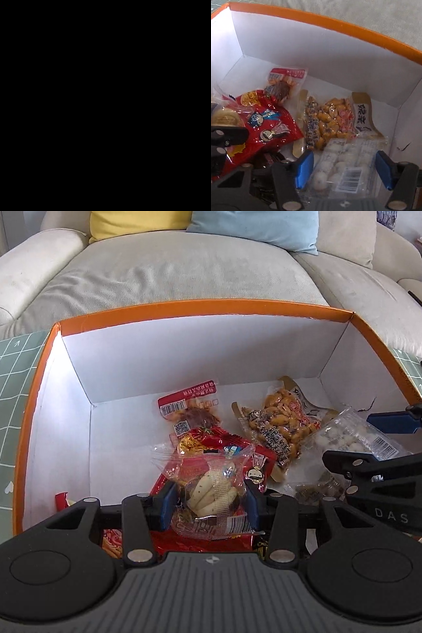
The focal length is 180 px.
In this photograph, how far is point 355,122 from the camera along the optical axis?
0.743 feet

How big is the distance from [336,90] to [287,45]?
3.88 inches

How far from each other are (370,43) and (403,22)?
290 millimetres

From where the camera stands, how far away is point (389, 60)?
0.192 metres

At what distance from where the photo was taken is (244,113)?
197 millimetres

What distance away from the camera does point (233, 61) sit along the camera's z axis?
290mm

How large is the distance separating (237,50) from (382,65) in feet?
0.797

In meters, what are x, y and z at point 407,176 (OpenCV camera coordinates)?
(0.042, 0.034, 0.073)

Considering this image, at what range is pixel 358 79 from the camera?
241mm

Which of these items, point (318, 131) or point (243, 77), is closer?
point (318, 131)

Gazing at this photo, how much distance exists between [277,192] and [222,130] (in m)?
0.099

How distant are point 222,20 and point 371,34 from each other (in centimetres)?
21.4

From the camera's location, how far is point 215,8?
1.392ft

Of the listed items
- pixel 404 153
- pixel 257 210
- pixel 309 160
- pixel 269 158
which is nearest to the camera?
pixel 257 210

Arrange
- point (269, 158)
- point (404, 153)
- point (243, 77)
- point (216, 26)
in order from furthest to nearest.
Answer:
point (243, 77)
point (216, 26)
point (269, 158)
point (404, 153)

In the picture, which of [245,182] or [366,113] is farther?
[366,113]

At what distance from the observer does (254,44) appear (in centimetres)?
27.1

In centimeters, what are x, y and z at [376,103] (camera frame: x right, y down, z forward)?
(9.0, -0.4, 26.0)

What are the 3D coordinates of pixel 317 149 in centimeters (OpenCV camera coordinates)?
(0.1, 5.3, 21.6)

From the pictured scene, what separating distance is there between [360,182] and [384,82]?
15.0 centimetres

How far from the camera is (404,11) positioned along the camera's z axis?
0.409 metres

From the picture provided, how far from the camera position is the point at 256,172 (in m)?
0.086
